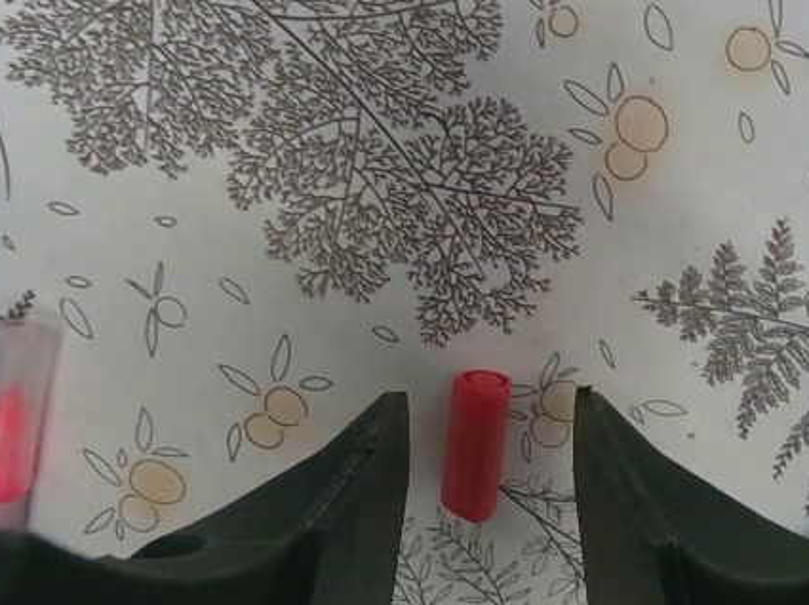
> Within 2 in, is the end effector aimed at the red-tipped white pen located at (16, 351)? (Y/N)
N
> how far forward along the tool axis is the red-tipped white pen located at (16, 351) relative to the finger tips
about 1.1 cm
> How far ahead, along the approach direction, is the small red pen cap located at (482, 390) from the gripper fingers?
about 0.7 cm
